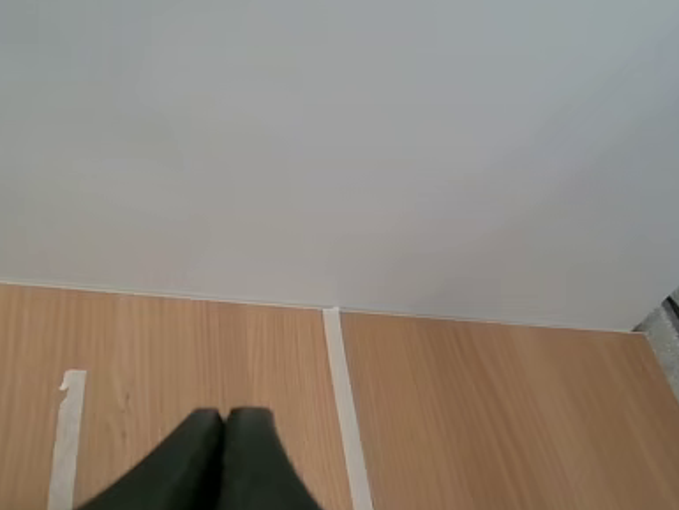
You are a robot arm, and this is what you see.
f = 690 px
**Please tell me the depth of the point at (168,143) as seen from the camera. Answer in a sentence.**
Looking through the camera, the point at (168,143) is about 34.7 cm away.

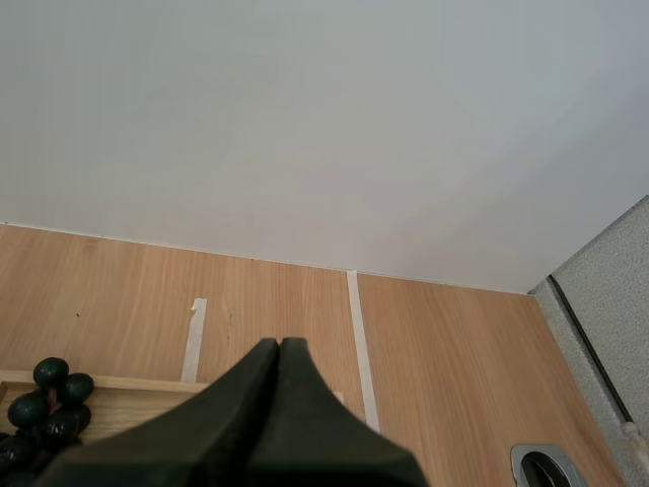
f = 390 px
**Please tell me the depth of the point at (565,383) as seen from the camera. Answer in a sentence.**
Looking through the camera, the point at (565,383) is about 45.1 cm away.

